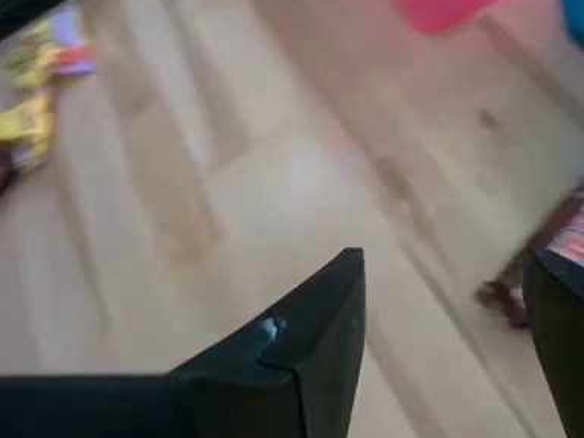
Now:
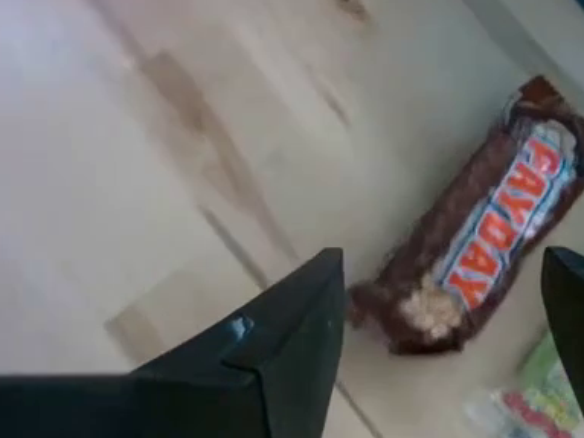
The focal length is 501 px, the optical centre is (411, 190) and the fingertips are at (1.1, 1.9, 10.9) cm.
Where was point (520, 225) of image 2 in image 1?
out of view
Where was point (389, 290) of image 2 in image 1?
[505, 283]
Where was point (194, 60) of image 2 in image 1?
[400, 160]
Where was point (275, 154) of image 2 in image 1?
[444, 211]
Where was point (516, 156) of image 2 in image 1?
out of view
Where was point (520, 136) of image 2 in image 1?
out of view
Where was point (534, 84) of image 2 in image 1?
out of view
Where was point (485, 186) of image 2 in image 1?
[566, 219]
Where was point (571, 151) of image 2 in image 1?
out of view
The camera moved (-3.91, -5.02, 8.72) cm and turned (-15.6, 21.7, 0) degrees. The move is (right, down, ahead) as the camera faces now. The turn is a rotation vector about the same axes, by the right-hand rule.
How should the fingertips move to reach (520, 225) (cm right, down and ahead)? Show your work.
In image 1: out of view, so can't triangulate
Depth ≈ 15.1 cm
Right of the camera = (x - centre x) * depth / focal length = (520 - 411) * 15.1 / 501 = 3.3 cm
Down from the camera = (y - centre y) * depth / focal length = (225 - 190) * 15.1 / 501 = 1.1 cm
Offset = (right, down, depth) - fingertips = (3.3, 1.1, 15.1) - (1.1, 1.9, 10.9) = (2.2, -0.8, 4.2) cm
Between the fingers? no
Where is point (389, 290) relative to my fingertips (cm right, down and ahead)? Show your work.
In image 1: (505, 283)
Lens distortion: small
Without the rotation = (505, 283) rotated by (15.6, -21.7, 0) degrees = (312, 144)
Shift in y = 144 - 290 = -146 px
Pixels from centre = 144 - 190 = -46 px
Depth = (focal length * move down - pixels from centre * move ahead) / shift = (501 * (-5.02) - (-46) * 8.72) / (-146) = (-2515.02 - (-401.12)) / (-146) = -2113.9 / (-146) = 14.5 cm
Right of the camera = (x - centre x) * depth / focal length = (389 - 411) * 14.5 / 501 = -0.6 cm
Down from the camera = (y - centre y) * depth / focal length = (290 - 190) * 14.5 / 501 = 2.9 cm
Offset = (right, down, depth) - fingertips = (-0.6, 2.9, 14.5) - (1.1, 1.9, 10.9) = (-1.7, 1.0, 3.6) cm
Between the fingers? no
